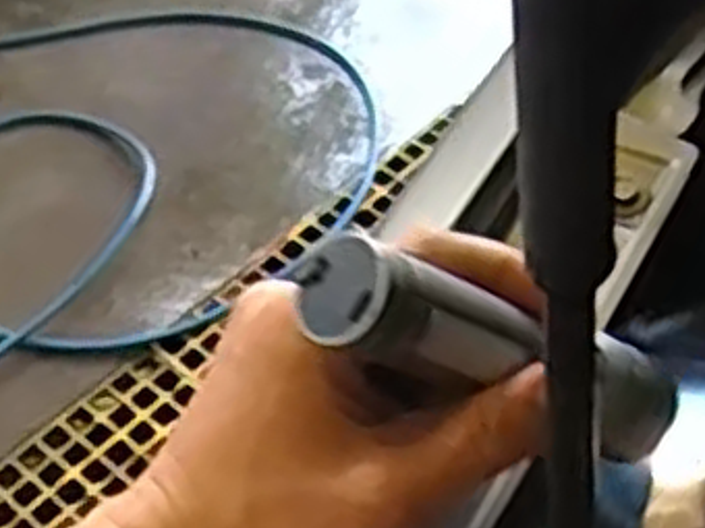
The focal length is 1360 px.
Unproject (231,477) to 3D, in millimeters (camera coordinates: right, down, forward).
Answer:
(-32, 57, 366)

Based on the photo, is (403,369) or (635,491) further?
(635,491)

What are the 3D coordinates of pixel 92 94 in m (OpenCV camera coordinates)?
(-0.408, -0.267, 2.132)

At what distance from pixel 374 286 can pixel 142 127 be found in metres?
1.881

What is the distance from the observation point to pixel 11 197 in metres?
1.952

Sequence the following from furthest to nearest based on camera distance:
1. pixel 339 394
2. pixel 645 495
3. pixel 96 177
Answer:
pixel 96 177 → pixel 645 495 → pixel 339 394

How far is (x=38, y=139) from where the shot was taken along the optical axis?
1.950 m

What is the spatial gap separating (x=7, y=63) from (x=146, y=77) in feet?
0.700

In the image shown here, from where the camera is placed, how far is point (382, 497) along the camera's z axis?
35.8 cm

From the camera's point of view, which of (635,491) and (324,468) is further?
(635,491)

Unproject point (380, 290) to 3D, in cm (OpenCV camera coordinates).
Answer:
(0.7, 0.6, 32.7)

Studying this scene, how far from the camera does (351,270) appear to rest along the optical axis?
1.099ft

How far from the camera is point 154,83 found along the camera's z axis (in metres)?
2.149

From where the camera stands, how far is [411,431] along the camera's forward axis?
36.4 cm

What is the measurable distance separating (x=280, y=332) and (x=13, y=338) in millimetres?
1391

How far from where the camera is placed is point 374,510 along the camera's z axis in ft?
1.174

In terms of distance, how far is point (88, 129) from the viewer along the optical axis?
199.7 cm

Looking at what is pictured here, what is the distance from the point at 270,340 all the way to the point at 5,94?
1.810 metres

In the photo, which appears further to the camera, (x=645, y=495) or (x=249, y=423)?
(x=645, y=495)

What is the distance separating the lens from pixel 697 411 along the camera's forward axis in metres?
0.481

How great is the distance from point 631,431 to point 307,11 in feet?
6.365

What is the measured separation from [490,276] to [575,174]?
20.2 cm

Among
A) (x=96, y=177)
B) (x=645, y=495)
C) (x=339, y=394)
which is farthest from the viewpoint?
(x=96, y=177)
